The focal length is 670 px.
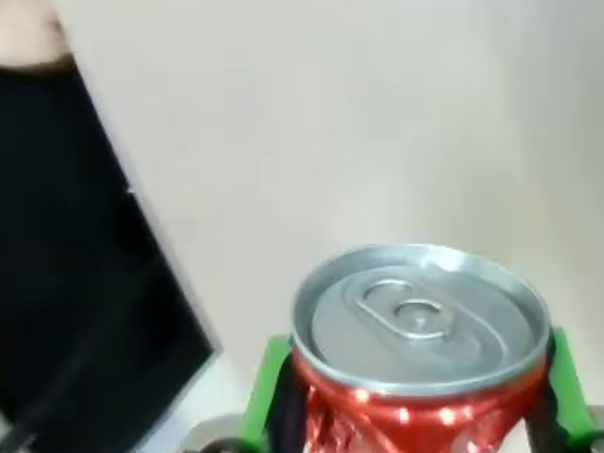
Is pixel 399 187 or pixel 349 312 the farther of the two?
pixel 399 187

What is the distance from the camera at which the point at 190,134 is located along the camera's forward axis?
350 mm

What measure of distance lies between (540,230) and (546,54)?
0.268 feet

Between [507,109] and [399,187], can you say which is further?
[399,187]

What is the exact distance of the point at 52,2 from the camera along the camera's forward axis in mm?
358

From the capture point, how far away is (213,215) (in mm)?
366

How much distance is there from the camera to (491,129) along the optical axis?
0.924 ft

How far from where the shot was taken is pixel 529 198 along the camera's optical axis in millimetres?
287

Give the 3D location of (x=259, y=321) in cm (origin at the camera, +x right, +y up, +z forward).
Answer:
(-2.5, -5.5, 38.5)

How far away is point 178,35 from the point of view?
1.076ft

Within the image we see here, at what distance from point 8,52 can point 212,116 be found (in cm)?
14.9

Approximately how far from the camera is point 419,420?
115 millimetres

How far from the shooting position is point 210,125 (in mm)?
342

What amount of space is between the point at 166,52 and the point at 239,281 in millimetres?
134

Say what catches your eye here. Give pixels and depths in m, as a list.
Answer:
- red can (406, 450): 0.121 m

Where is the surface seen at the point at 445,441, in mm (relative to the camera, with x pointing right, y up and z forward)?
(26, -40, 118)

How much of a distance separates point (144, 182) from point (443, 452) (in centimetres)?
29.2
